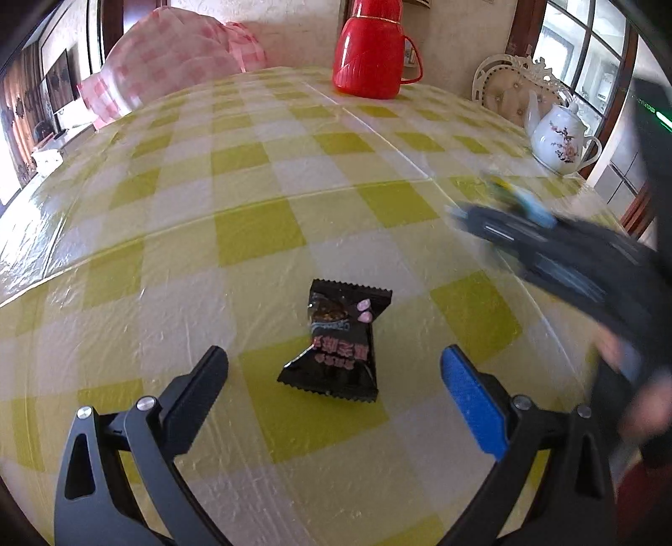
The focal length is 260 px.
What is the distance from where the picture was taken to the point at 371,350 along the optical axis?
0.11 meters

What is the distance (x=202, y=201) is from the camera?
0.588 ft

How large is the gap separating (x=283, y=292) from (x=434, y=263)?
0.325 feet

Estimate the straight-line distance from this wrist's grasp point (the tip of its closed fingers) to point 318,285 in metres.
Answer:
0.03

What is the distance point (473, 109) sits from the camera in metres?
0.51

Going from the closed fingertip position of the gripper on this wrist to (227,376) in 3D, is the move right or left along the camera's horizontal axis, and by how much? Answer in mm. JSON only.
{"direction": "left", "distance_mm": 50}

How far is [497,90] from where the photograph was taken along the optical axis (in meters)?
0.79

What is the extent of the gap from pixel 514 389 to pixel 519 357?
0.02 metres

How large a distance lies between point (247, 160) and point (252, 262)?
0.13 meters

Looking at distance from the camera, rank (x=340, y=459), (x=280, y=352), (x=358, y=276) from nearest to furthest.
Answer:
(x=340, y=459)
(x=280, y=352)
(x=358, y=276)

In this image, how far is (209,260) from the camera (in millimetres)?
146

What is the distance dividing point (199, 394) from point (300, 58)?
1.21 metres

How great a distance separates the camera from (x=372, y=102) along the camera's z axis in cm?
37.9

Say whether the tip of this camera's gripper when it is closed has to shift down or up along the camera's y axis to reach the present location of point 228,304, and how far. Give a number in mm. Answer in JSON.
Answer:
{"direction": "up", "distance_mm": 20}

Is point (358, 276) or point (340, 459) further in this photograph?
point (358, 276)

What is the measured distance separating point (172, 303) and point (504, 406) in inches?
6.38

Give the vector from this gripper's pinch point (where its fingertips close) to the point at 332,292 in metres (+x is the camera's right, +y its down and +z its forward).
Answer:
(-0.001, -0.027, -0.004)

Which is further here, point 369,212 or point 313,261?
point 369,212

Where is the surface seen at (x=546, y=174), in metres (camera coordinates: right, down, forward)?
(0.394, -0.190, 0.333)

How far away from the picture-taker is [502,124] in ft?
1.61

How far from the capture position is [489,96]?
82.5 centimetres

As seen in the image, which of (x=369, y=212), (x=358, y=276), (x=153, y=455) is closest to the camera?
(x=153, y=455)

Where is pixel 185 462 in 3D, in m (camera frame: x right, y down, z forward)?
(-0.067, 0.084, 0.079)

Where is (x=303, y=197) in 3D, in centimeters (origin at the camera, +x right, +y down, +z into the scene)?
(-2.4, -6.0, 19.0)

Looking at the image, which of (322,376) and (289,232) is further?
(289,232)

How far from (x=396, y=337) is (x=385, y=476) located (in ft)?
0.23

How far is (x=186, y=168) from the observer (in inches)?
8.22
